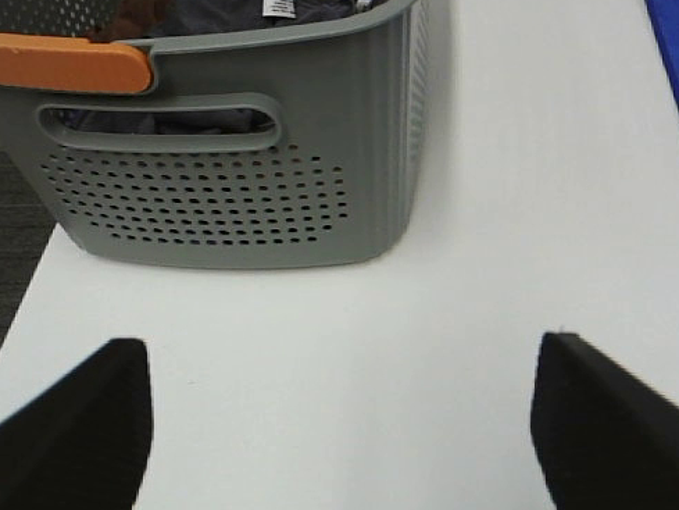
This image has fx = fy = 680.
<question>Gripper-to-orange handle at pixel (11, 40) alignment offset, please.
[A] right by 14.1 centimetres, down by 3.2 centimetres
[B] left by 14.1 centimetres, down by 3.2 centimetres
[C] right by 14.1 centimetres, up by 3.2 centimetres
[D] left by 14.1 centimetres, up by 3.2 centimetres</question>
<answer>D</answer>
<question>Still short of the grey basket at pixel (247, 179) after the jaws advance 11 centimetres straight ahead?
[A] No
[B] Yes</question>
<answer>B</answer>
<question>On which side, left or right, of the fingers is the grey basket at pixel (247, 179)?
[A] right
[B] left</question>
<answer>B</answer>
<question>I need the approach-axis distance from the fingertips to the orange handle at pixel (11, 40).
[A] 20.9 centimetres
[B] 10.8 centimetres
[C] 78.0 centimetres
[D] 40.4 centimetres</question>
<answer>A</answer>
